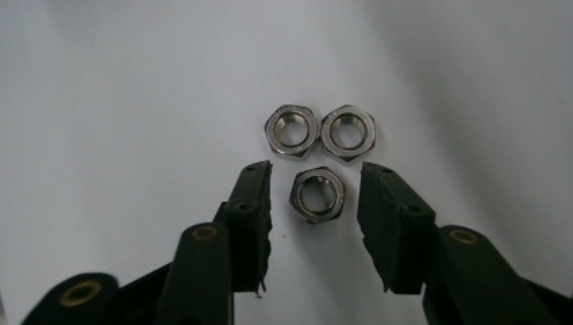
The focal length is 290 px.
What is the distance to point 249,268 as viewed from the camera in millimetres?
73

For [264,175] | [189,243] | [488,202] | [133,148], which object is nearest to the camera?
[189,243]

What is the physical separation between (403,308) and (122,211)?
125mm

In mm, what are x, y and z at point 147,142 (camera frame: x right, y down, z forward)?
(-64, -9, 137)

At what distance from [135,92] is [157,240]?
0.234ft

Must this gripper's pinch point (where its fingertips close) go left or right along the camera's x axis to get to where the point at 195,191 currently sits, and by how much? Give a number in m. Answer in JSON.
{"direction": "left", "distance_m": 0.049}

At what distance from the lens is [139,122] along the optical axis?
0.139 meters

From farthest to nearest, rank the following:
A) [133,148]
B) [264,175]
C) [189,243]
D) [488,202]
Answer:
[133,148]
[488,202]
[264,175]
[189,243]

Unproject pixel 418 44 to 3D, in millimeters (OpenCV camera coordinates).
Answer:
(58, -52, 128)

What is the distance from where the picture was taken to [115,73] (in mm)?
146

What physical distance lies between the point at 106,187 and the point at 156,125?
1.45 inches

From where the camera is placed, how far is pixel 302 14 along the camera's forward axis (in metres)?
0.138

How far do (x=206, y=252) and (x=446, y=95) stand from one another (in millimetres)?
114

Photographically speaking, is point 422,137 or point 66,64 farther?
point 66,64

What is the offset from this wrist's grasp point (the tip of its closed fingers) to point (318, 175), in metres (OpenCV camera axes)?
(0.004, -0.001, 0.007)

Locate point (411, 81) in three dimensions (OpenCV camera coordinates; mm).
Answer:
(54, -34, 126)

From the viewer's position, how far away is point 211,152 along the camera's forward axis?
13.2 cm

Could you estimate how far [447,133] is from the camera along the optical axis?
12.0 centimetres

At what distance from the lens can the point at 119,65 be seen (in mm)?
146

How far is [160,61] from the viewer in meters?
0.144

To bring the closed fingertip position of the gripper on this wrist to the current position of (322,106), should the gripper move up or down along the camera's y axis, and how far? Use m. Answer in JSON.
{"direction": "up", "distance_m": 0.031}

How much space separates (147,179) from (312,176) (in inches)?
2.95

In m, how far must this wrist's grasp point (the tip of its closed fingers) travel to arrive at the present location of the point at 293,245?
0.029

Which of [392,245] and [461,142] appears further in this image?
[461,142]

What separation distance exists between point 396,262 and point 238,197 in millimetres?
43

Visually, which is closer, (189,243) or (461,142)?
(189,243)

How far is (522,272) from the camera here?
0.352 feet
